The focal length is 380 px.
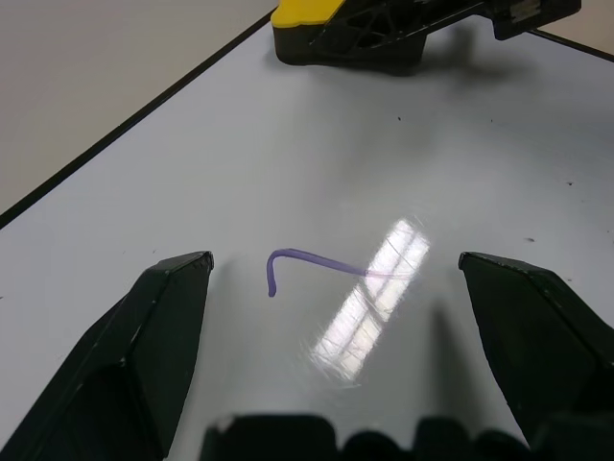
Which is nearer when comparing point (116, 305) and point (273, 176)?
point (116, 305)

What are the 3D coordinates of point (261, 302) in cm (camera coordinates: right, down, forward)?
(-1.3, 2.0, 11.1)

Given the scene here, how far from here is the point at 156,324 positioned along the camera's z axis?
68 mm

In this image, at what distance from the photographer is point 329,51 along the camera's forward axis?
0.165 m

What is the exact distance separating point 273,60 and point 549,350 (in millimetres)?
162

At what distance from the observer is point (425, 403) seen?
0.097 m

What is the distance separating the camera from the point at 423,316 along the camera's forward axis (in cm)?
11.1

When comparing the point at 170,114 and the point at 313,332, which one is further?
the point at 170,114

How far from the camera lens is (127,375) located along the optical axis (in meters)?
0.060

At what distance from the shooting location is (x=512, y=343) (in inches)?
3.07

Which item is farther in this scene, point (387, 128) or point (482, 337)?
point (387, 128)

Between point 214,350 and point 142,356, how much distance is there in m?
0.041

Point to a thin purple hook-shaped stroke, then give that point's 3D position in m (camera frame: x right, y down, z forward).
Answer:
(324, 261), at (0.006, 0.009, 0.119)

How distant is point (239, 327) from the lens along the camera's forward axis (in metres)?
0.106

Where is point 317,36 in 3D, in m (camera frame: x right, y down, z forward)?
(0.004, -0.083, 0.158)

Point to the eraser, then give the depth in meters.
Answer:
(317, 14), 0.154 meters

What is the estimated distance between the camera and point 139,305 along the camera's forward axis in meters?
0.068

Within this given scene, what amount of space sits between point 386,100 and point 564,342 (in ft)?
0.414
